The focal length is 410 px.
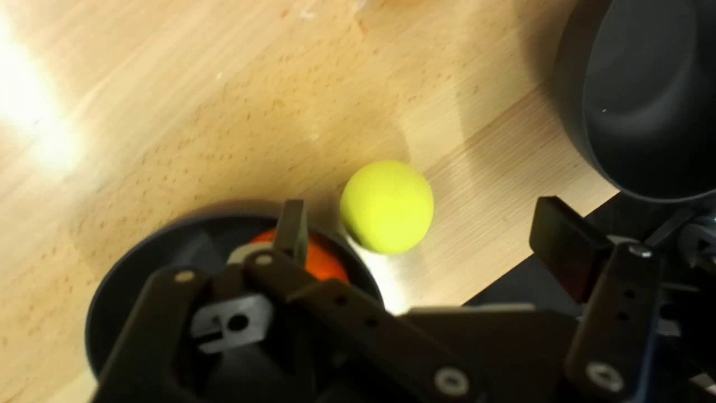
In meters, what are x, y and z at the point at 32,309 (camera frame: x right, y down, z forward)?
(-0.222, 0.072, 0.279)

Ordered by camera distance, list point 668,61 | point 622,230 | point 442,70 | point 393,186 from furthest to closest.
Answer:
point 622,230 > point 668,61 > point 442,70 > point 393,186

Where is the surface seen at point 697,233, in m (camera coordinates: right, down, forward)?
(1.027, 0.091, 1.250)

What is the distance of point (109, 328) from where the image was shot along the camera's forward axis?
0.772 ft

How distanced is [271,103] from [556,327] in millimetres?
211

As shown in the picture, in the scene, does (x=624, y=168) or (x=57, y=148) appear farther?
(x=624, y=168)

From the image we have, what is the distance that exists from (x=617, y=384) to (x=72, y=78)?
27.8 centimetres

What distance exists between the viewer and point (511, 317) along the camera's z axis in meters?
0.092

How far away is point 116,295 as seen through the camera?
0.229 meters

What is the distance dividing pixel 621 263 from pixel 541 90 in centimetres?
21.3

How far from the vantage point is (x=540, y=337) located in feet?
0.281

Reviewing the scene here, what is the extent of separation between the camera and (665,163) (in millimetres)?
284

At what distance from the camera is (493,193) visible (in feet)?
1.021

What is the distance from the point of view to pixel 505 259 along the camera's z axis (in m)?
0.340

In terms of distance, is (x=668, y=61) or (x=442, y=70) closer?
(x=442, y=70)

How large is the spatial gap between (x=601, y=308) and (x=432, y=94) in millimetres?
208

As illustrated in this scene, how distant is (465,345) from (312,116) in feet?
0.670

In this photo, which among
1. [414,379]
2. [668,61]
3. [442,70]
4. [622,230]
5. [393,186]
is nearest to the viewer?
[414,379]

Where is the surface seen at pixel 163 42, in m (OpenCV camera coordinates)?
(-0.110, -0.090, 0.230)

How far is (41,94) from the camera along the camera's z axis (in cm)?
23.0

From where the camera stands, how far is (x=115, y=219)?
26.5cm

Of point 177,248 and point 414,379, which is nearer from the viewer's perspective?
point 414,379

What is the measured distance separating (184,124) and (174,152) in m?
0.019
